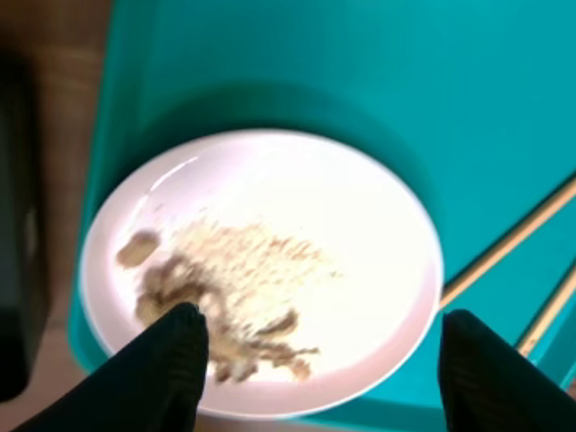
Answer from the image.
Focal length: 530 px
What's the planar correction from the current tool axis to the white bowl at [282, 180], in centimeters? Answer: left: 2.1 / down: 6.0
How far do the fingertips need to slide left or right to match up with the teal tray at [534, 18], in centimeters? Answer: right: 9.9
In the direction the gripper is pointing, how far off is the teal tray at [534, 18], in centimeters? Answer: 17.6
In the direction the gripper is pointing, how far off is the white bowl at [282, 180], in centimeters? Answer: 15.7
